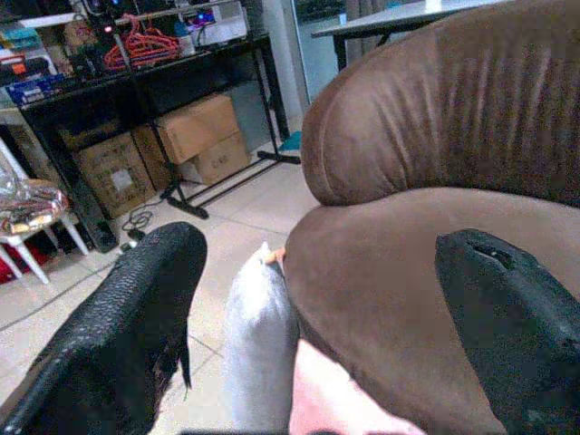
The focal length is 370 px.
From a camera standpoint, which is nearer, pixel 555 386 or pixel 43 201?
pixel 555 386

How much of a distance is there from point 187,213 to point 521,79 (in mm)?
1514

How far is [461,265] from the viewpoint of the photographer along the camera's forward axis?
0.088 m

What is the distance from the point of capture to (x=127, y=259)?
0.076 m

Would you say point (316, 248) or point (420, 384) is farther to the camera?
point (316, 248)

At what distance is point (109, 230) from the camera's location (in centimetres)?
166.0

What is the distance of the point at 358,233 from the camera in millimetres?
695

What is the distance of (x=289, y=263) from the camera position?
719 millimetres

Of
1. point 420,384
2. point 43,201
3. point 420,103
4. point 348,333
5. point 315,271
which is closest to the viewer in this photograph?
point 420,384

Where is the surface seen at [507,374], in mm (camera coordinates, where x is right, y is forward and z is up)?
(42, 71, -31)

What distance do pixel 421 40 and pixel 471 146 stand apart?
0.255 m

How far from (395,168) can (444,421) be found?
0.532 meters

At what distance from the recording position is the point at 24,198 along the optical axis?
1420 millimetres

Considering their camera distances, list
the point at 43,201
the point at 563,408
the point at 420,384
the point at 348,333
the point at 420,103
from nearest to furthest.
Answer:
the point at 563,408 < the point at 420,384 < the point at 348,333 < the point at 420,103 < the point at 43,201

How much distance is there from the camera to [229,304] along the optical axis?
70.2 centimetres

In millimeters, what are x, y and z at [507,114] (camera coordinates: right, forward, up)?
(413, 703, 196)

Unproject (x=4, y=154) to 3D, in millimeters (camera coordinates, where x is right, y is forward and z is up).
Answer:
(-1298, 1647, 280)

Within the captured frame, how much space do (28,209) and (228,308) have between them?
1.195m

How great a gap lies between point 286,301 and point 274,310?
51mm

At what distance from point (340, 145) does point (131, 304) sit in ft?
2.465

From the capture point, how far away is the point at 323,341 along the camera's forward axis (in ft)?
1.875

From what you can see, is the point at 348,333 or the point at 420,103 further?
the point at 420,103

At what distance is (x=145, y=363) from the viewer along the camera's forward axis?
2.59 inches
